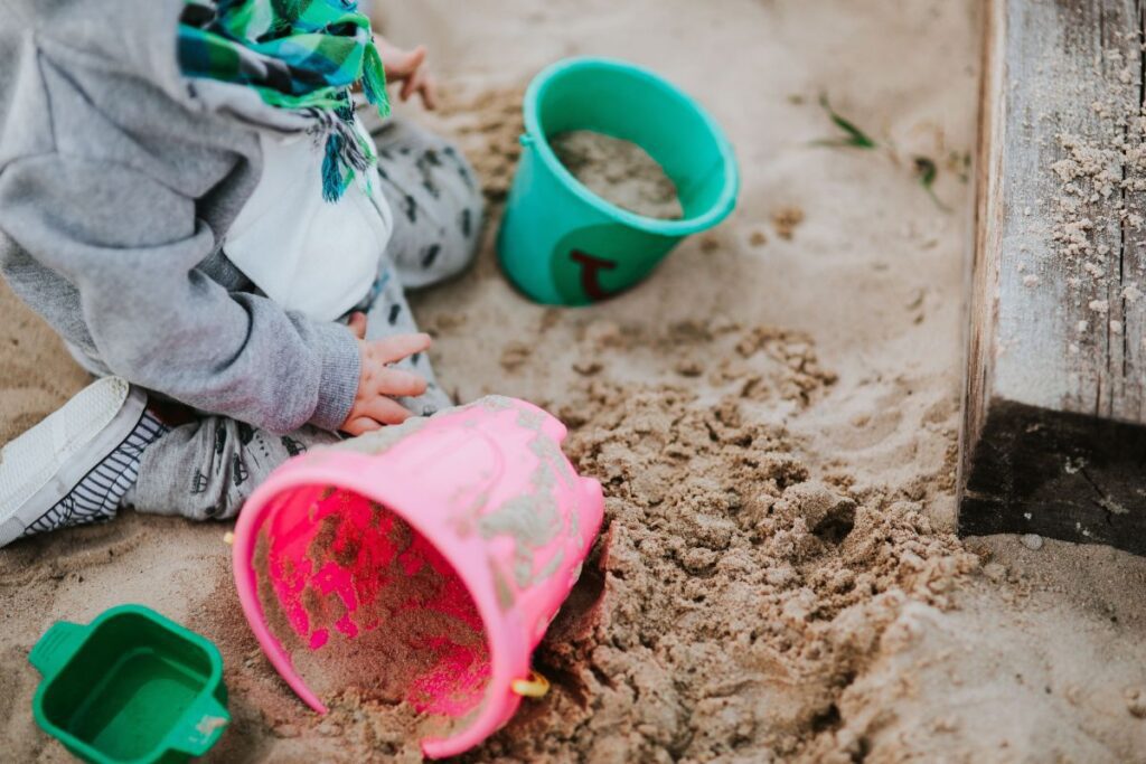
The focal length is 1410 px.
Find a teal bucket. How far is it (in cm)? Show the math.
Pixel: (582, 222)
Opposite edges: (529, 296), (672, 86)
Apparent span = √((672 − 529)² + (296 − 86)²) = 254 px
Physical span ≈ 15.8 cm
Distance from the camera = focal length × physical span ÷ apparent span = 1410 × 15.8 ÷ 254 = 87.7 cm
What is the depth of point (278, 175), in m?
0.69
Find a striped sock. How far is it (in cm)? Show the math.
Pixel: (103, 482)
Opposite edges: (25, 535), (162, 424)
Apparent span = √((162 − 25)² + (535 − 424)²) = 176 px
Physical span ≈ 9.3 cm
Distance from the camera = focal length × physical span ÷ apparent span = 1410 × 9.3 ÷ 176 = 74.5 cm
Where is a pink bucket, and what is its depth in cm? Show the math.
Pixel: (420, 562)
Opposite edges: (254, 633), (599, 486)
Apparent span = √((599 − 254)² + (633 − 486)²) = 375 px
Physical span ≈ 17.8 cm
Distance from the camera = focal length × physical span ÷ apparent span = 1410 × 17.8 ÷ 375 = 66.9 cm
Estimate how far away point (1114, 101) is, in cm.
74.2
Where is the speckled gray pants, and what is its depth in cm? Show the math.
Pixel: (410, 260)
Opposite edges: (182, 515), (468, 163)
Apparent span = √((468 − 182)² + (515 − 163)²) = 454 px
Physical span ≈ 26.4 cm
Distance from the camera = focal length × physical span ÷ apparent span = 1410 × 26.4 ÷ 454 = 82.0 cm
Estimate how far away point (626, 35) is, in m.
1.04
